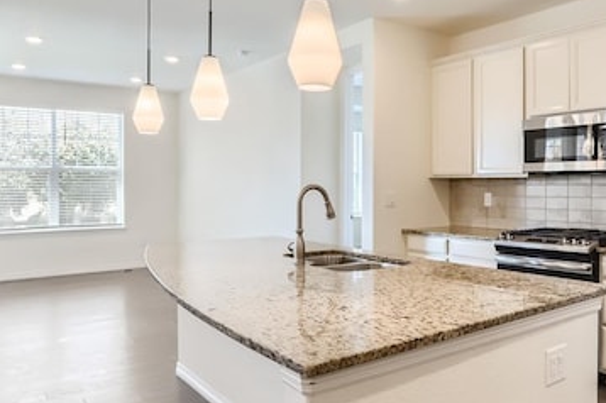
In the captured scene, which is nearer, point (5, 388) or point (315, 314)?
point (315, 314)

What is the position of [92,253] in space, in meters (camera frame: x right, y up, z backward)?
(-2.80, -0.69, -7.93)

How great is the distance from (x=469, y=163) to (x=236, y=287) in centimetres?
280

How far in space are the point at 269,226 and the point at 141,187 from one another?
296cm

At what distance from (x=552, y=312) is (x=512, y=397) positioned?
31 cm

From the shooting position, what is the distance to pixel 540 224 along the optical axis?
13.2 ft

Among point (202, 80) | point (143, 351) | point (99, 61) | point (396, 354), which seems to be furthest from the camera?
point (99, 61)

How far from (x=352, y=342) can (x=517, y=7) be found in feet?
11.5

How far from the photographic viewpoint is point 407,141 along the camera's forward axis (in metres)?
4.49

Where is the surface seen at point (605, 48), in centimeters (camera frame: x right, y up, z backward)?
(194, 99, -328)

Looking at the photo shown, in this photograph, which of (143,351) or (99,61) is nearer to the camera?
(143,351)

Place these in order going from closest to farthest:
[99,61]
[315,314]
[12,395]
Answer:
1. [315,314]
2. [12,395]
3. [99,61]

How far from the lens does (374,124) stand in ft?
14.2

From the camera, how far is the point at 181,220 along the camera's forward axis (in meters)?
8.32

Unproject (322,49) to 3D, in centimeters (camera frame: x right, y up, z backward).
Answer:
(7, 52, -189)

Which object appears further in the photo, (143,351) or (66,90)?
(66,90)

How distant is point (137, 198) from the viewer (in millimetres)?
8211

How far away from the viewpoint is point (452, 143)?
14.5 feet

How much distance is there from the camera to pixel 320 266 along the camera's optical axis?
105 inches

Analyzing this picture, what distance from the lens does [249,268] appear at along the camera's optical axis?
248 cm

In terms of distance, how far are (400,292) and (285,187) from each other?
154 inches

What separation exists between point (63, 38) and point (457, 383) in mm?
5046

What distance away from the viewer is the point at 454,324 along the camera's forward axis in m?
1.44
